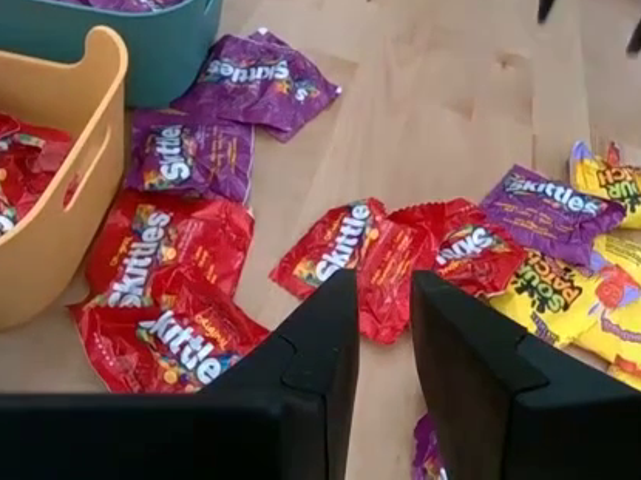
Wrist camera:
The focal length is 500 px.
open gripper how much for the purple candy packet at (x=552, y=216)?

6.8 cm.

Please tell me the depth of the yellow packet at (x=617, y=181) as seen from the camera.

32.4 cm.

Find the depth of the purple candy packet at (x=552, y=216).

30.0 cm.

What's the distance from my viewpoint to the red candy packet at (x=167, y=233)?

25.3 cm.

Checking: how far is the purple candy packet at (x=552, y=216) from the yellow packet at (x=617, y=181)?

6.2 cm.

